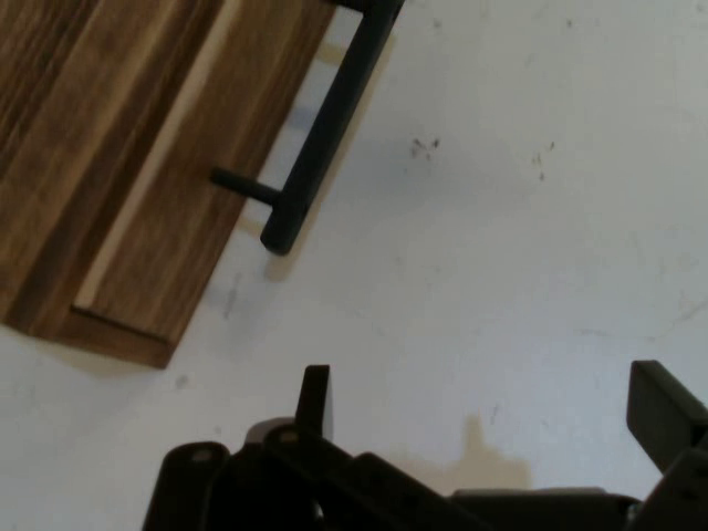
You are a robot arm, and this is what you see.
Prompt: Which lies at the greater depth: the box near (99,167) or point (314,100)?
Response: point (314,100)

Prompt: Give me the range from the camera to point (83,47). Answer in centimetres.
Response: 31.5 centimetres

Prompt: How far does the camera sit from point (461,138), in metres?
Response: 0.425 metres

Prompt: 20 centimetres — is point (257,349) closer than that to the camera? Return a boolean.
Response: false

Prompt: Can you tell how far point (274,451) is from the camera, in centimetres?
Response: 12.3 centimetres

